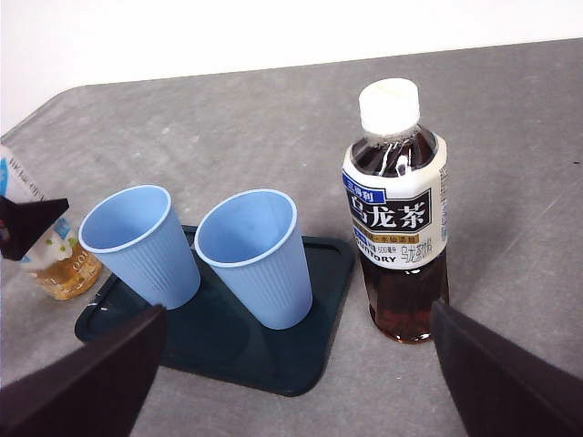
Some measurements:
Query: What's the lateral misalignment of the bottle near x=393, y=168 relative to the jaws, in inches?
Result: Right by 2.0 in
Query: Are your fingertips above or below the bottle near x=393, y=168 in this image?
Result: Below
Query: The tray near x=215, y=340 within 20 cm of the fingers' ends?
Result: No
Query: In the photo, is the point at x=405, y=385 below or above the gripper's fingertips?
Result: Below
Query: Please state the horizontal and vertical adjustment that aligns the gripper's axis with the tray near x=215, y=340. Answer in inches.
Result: Left by 3.0 in and down by 6.6 in
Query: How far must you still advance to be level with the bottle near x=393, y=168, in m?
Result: About 0.111 m
